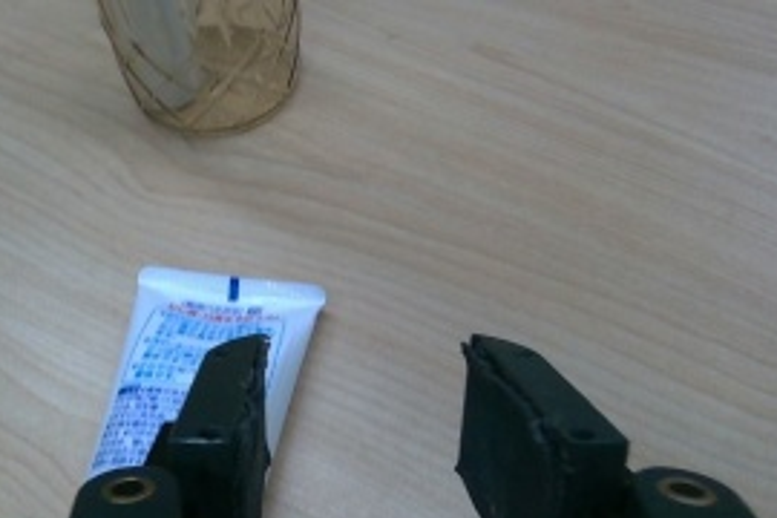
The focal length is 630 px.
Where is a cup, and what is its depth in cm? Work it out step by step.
Location: (205, 50)
Opposite edges: (122, 67), (294, 67)
Span in the image = 294 - 122 = 172 px
Actual span ≈ 6.4 cm
Distance from the camera = focal length × actual span / span in the image = 630 × 6.4 / 172 = 23.4 cm
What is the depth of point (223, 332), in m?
0.188
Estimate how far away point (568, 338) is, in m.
0.197
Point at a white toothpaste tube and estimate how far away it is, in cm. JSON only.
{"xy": [197, 309], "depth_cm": 19.8}
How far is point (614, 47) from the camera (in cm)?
26.1
